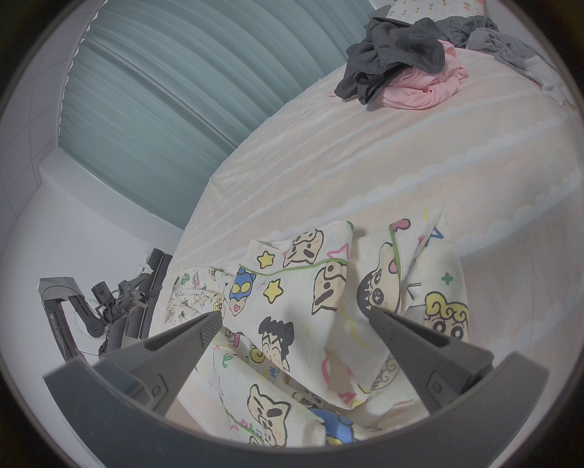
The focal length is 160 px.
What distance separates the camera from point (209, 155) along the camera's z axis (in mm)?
1347

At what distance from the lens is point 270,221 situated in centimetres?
25.4

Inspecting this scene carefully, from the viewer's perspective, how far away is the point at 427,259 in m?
0.094

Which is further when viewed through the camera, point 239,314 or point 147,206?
point 147,206

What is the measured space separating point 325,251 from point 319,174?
0.151 m

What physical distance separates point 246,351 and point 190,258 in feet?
1.598

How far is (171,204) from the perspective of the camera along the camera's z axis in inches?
68.86

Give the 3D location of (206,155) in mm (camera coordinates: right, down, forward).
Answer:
(-838, -775, 1346)

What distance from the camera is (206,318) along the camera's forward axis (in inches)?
3.13

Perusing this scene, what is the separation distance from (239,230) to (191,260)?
30.2cm

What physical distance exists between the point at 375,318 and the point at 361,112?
33.8cm

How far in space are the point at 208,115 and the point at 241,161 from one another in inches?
35.53

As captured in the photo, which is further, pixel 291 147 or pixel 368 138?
pixel 291 147

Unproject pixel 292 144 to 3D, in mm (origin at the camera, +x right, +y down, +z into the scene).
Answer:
(2, -230, 371)

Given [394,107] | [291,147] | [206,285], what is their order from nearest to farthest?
1. [394,107]
2. [206,285]
3. [291,147]

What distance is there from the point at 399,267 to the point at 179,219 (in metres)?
2.572

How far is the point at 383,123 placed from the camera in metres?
0.188

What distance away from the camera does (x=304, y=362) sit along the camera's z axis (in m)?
0.081

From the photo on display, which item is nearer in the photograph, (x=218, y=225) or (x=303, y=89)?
(x=218, y=225)

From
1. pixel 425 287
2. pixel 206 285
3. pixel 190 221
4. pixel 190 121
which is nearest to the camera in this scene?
pixel 425 287

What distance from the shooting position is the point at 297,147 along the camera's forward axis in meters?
0.336

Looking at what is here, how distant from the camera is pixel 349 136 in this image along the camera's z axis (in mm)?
229

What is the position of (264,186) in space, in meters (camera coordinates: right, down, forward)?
(-0.061, -0.108, 0.346)
